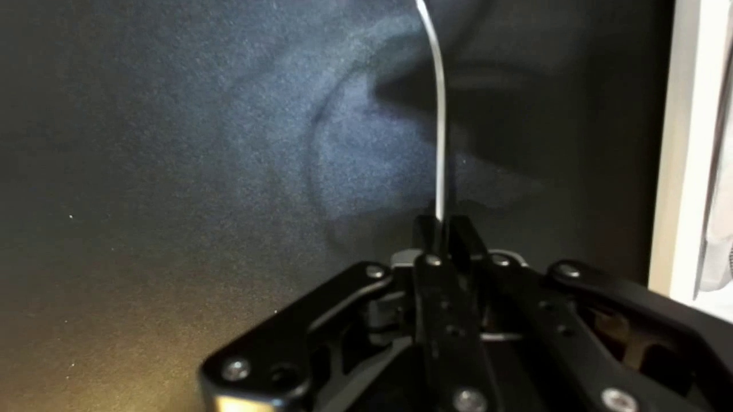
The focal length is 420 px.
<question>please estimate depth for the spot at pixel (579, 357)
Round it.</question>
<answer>approx. 3 in</answer>
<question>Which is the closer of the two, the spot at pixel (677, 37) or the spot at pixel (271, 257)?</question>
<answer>the spot at pixel (677, 37)</answer>
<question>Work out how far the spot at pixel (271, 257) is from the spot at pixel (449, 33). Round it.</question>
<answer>approx. 5 in</answer>
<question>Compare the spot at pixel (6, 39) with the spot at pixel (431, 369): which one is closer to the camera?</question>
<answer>the spot at pixel (431, 369)</answer>
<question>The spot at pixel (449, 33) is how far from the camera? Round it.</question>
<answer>approx. 7 in</answer>
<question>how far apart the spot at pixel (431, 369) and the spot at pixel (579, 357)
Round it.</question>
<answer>approx. 1 in</answer>
